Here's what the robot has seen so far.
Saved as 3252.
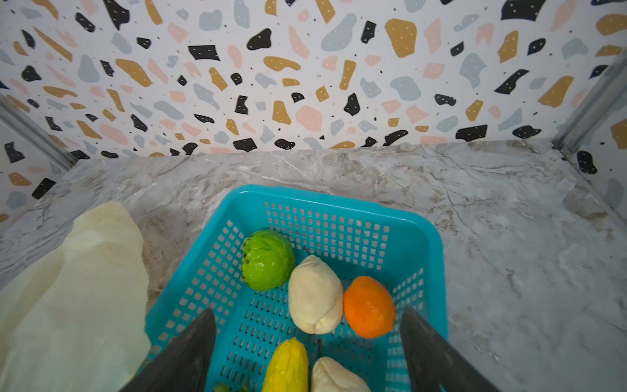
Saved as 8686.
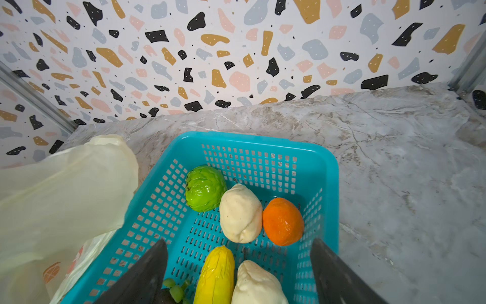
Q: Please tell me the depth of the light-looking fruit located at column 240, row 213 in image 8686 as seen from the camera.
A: Approximately 23.5 cm.
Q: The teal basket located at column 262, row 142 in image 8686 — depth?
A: Around 25.3 cm.
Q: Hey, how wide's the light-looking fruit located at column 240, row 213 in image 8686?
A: Around 6.1 cm across.
